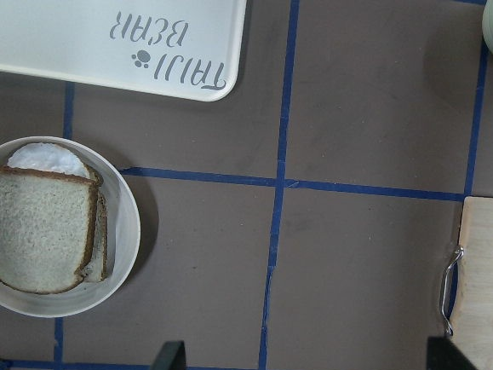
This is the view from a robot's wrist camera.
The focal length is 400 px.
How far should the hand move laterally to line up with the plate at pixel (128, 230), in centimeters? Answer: 17.8cm to the left
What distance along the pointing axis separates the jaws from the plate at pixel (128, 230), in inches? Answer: approximately 11.4in
